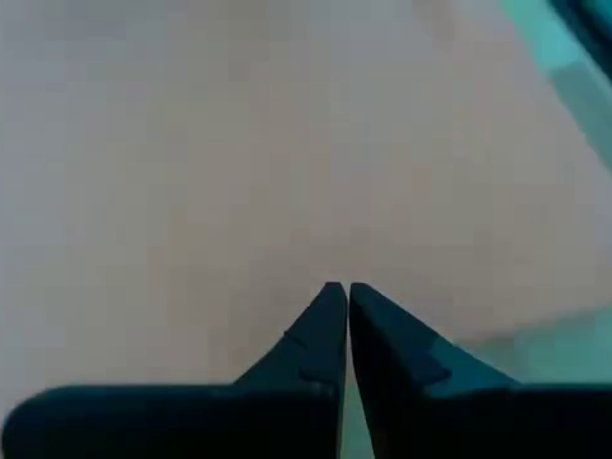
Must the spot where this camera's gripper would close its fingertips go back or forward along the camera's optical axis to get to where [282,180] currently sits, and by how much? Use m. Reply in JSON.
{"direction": "forward", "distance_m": 0.028}

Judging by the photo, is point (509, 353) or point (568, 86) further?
point (568, 86)

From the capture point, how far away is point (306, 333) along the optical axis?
2.94 inches

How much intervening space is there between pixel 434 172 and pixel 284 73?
0.218 feet

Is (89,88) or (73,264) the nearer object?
(73,264)

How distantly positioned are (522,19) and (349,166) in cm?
10.7

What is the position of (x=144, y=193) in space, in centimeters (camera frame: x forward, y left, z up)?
(13.3, 5.1, 1.2)

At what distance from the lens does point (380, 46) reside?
16.2 centimetres

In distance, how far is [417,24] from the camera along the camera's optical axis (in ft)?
0.548

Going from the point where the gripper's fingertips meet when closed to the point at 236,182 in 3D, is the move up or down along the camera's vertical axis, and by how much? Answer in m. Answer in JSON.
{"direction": "up", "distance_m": 0.035}

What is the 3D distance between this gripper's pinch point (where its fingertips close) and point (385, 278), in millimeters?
21

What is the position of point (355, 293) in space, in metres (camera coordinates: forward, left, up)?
(0.096, -0.012, -0.015)

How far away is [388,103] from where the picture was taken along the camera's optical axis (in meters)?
0.151

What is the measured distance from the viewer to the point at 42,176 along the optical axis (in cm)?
13.5

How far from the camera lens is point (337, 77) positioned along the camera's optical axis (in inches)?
6.11

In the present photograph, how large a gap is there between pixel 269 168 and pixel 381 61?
6.4cm

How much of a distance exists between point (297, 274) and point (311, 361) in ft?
0.200

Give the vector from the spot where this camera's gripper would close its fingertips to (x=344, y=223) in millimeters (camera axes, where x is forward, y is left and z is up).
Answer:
(22, 0, 22)

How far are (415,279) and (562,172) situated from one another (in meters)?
0.069

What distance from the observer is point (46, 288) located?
0.120 metres

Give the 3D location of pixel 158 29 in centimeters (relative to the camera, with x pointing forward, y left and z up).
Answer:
(16.2, 5.7, 7.8)

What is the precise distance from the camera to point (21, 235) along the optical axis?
0.416 ft

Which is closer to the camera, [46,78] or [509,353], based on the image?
[509,353]

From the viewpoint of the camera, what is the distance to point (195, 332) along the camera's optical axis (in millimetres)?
117

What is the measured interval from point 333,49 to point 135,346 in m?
0.126
